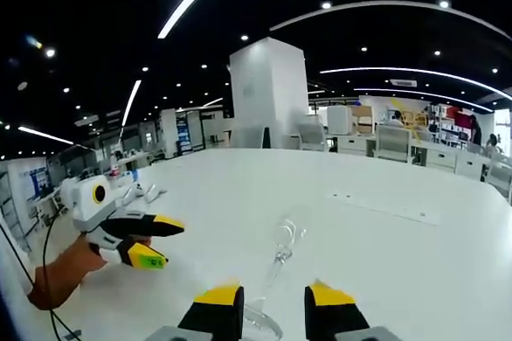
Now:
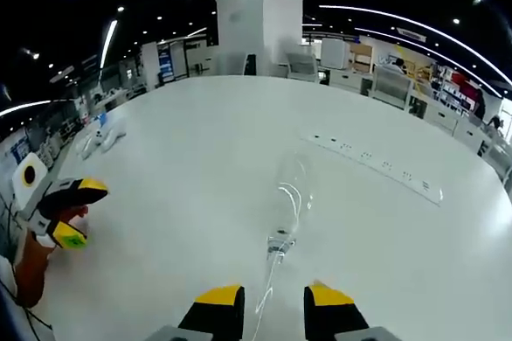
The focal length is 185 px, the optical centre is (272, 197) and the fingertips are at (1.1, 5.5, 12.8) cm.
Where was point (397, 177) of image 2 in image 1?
[396, 213]
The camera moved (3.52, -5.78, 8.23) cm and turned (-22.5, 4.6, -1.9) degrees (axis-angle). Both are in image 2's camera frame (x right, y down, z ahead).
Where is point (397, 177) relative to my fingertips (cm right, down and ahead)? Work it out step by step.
Same point in image 1: (396, 213)
Lens distortion: too large to triangulate
Depth by eye ≈ 26.6 cm
Right of the camera ≈ 21.6 cm
Down from the camera ≈ -3.4 cm
From the fingertips = (right, down, depth) - fingertips = (21.6, -3.4, 26.6) - (1.1, 5.5, 12.8) = (20.5, -8.9, 13.8) cm
Between the fingers? no
